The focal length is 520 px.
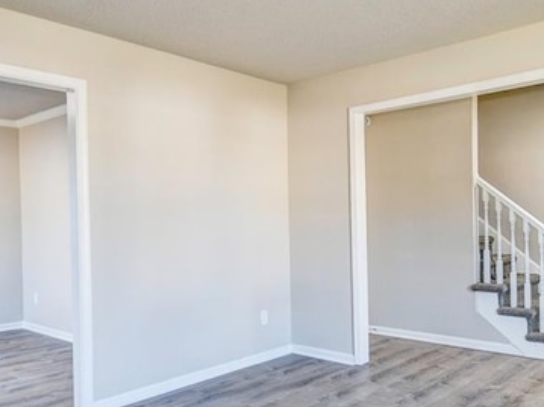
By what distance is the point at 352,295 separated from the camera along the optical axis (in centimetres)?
417

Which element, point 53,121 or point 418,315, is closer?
point 418,315

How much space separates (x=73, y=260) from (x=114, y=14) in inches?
60.2

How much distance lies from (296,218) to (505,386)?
2163 mm

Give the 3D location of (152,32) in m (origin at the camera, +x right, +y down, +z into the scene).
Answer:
(-0.75, -1.09, 3.43)

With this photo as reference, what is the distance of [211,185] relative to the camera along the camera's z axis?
408 centimetres

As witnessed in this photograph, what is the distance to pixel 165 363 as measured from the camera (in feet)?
12.3

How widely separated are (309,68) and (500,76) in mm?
1502

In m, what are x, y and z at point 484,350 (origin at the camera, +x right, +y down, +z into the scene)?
(1.88, 1.30, 4.36)

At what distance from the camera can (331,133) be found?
4.34 meters

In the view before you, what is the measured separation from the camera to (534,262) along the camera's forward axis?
4867 millimetres

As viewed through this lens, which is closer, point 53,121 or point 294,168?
point 294,168

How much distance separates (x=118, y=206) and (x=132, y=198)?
0.11 m

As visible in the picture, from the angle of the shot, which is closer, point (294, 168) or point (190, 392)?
point (190, 392)

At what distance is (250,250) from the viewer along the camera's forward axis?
171 inches

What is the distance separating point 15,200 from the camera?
6.30m

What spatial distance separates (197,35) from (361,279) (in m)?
2.21

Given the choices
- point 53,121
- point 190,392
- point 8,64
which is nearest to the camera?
point 8,64

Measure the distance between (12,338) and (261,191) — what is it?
3.29 metres

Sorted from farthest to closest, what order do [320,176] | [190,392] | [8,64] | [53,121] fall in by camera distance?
1. [53,121]
2. [320,176]
3. [190,392]
4. [8,64]

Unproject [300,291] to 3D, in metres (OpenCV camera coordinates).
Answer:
(0.26, 0.78, 4.55)

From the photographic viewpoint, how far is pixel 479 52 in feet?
11.1

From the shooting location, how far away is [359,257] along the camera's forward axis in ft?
13.7
